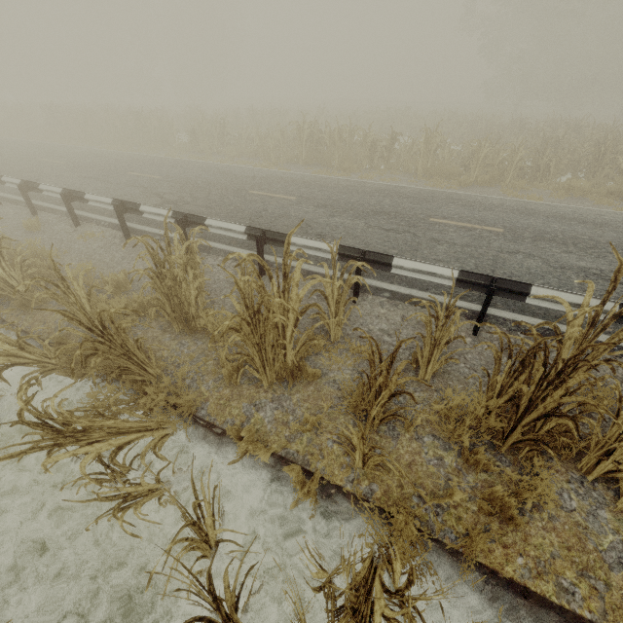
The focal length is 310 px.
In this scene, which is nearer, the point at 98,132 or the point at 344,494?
the point at 344,494

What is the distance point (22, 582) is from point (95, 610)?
87 cm

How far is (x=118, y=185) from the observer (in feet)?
36.1

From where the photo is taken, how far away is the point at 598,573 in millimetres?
2617

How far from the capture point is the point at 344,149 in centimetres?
1453

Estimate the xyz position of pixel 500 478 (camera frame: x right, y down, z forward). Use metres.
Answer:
(1.88, 1.65, 3.09)

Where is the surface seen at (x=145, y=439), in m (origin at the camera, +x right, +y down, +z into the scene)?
(-2.20, 1.69, 4.12)

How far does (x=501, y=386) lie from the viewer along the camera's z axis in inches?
125

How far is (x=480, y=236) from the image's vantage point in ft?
24.5

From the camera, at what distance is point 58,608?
2965mm

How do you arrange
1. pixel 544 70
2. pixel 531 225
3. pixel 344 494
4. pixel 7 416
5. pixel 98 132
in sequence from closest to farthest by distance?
pixel 344 494, pixel 7 416, pixel 531 225, pixel 98 132, pixel 544 70

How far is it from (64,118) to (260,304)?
2818cm

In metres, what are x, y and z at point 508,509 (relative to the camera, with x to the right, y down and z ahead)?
(1.80, 1.81, 2.85)

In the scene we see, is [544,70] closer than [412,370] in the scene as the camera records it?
No

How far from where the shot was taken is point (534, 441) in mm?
3010

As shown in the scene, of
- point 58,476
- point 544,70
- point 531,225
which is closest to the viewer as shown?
point 58,476

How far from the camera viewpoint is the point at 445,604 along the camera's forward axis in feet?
9.11

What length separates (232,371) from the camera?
13.4 feet

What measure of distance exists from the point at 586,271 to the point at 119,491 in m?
8.27

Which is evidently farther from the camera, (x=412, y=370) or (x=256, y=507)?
(x=412, y=370)
